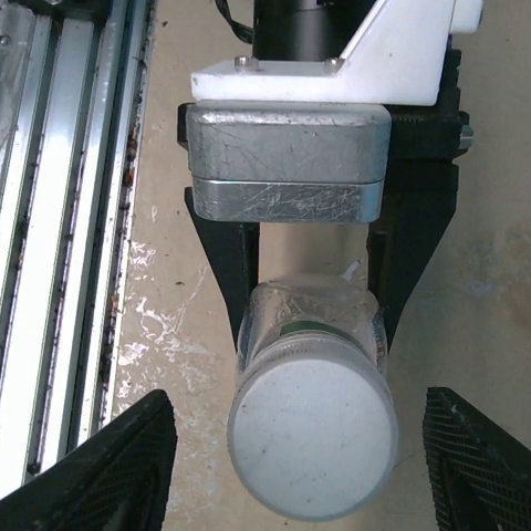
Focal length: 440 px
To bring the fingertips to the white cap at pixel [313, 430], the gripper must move 0.3 centimeters to the right, 0.4 centimeters down and 0.2 centimeters back.
